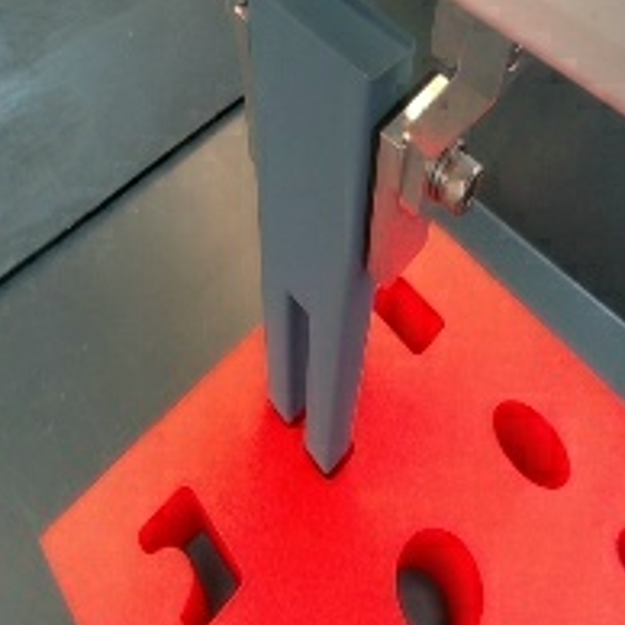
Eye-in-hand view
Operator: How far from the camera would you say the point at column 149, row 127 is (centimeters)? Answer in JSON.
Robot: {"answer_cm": 36.6}
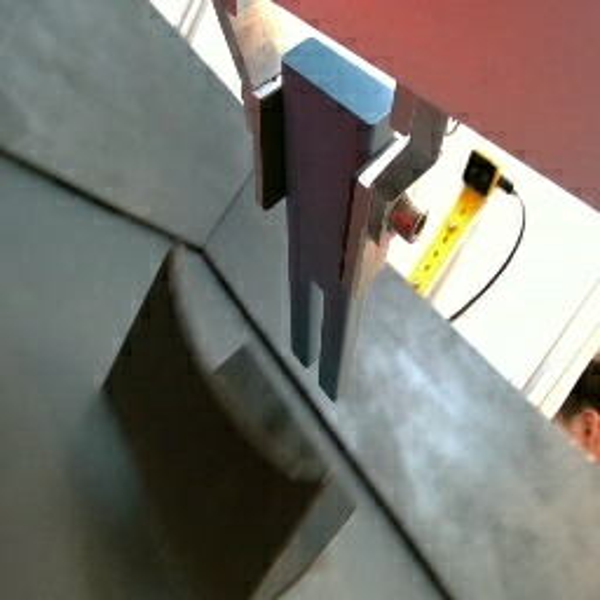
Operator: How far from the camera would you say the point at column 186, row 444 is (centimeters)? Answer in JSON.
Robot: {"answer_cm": 16.9}
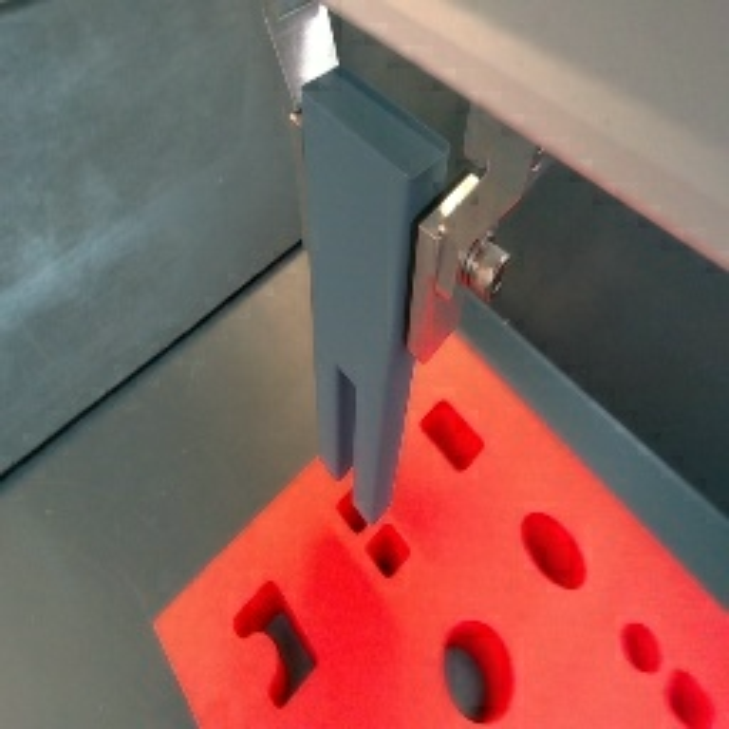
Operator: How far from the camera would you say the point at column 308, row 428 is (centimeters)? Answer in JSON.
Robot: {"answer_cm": 33.6}
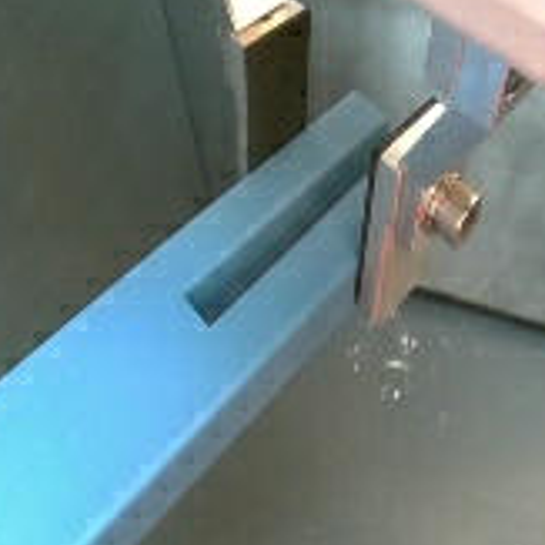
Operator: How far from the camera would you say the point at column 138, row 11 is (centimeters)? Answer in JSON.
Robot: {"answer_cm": 33.5}
